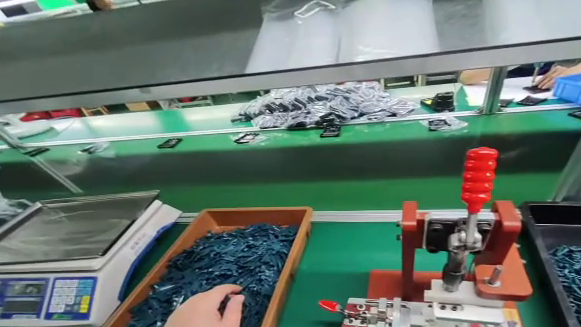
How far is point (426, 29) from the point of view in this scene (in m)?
0.47

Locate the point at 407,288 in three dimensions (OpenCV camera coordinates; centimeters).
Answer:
(15.7, 22.1, 37.0)

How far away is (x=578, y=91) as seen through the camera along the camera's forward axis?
0.95 metres

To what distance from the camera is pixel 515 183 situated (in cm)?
150.1

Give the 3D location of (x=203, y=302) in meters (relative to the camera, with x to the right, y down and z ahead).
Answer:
(-0.108, 0.225, 0.362)

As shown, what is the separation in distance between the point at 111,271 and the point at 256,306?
0.922 feet

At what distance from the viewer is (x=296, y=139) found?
1.23m

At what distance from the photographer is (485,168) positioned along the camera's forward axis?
20.9 cm

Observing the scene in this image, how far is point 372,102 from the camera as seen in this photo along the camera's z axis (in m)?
1.24

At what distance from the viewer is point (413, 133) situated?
3.388ft

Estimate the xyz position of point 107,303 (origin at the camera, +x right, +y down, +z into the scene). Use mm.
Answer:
(-306, 309, 513)

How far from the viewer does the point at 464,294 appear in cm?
29.1

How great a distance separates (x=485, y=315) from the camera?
0.28 meters

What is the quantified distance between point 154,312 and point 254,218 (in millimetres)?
291
